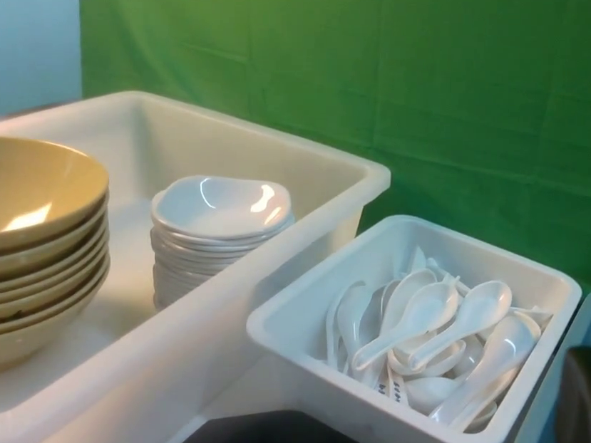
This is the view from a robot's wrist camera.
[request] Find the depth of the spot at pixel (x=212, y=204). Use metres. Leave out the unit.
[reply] 0.657
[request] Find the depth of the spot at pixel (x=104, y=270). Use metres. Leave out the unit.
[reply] 0.635
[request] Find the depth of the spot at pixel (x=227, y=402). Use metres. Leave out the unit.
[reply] 0.596
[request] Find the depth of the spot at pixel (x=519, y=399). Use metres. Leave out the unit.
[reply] 0.494
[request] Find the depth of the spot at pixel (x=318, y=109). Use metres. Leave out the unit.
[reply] 0.800
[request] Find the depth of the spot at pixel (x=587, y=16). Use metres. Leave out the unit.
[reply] 0.581
